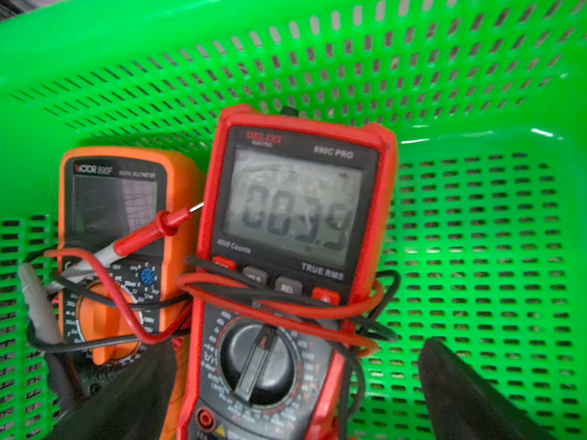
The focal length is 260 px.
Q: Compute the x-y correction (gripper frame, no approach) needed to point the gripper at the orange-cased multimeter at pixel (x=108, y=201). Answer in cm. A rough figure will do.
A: 10 cm left, 3 cm up
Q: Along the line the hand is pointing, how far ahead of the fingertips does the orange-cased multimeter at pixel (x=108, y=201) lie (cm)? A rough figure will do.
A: About 7 cm
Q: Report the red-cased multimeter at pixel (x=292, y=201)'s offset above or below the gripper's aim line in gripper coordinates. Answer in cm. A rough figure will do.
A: 4 cm up
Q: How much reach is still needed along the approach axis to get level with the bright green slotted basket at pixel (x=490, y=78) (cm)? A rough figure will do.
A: About 6 cm
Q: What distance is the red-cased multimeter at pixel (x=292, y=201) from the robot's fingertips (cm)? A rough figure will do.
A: About 5 cm
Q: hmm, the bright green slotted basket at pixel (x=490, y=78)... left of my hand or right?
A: Right
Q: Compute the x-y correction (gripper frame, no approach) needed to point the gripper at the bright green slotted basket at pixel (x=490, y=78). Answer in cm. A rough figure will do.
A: 8 cm right, 9 cm up
